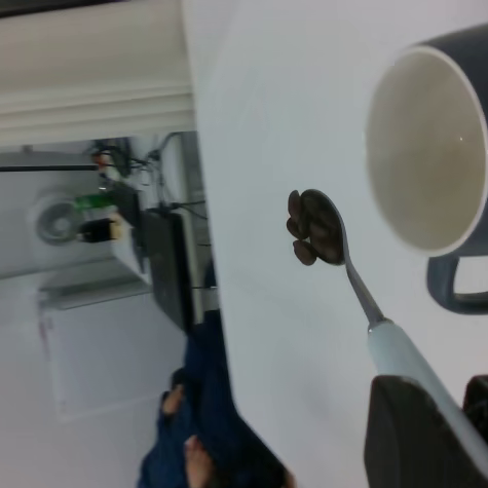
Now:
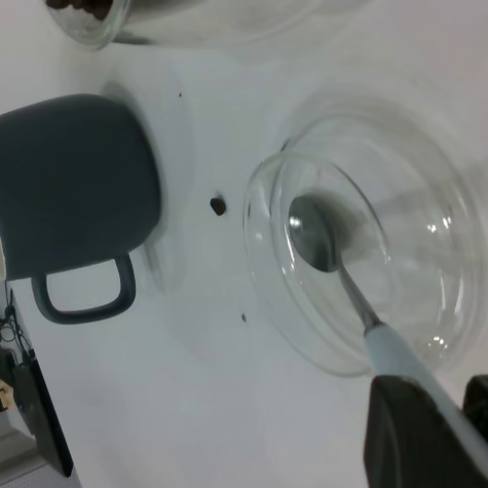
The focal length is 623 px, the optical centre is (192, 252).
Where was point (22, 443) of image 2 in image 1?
[116, 269]
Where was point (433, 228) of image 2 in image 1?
out of view
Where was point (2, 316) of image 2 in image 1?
[141, 158]
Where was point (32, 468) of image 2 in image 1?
[123, 295]
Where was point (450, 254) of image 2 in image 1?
out of view
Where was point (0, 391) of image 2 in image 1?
[112, 222]
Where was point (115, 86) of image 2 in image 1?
out of view
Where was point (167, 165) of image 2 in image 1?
out of view
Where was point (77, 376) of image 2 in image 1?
[286, 281]
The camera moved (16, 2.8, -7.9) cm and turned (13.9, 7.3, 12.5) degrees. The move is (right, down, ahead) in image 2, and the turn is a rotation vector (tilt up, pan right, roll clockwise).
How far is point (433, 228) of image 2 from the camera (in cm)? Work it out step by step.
Same point in image 1: out of view, so can't triangulate
Estimated depth ≈ 18.3 cm
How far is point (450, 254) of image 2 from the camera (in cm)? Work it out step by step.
Same point in image 1: out of view, so can't triangulate
Estimated depth ≈ 18.1 cm
